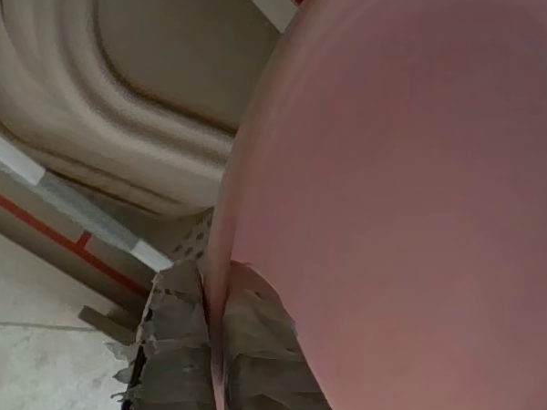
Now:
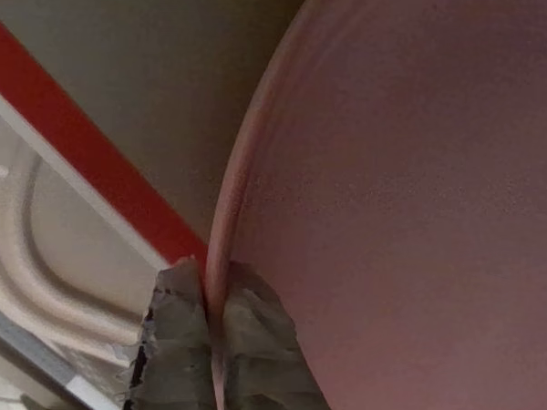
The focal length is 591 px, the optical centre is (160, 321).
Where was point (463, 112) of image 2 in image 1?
out of view
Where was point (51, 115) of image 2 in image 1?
out of view
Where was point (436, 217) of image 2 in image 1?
out of view
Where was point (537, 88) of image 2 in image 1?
out of view
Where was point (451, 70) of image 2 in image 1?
out of view
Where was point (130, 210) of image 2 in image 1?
out of view
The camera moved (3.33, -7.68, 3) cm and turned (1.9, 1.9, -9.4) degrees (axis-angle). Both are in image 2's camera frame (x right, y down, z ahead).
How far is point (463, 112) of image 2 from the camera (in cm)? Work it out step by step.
In image 1: out of view, so can't triangulate
Depth ≈ 17.9 cm
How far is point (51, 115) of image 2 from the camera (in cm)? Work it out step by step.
In image 1: out of view, so can't triangulate
Depth ≈ 10.8 cm
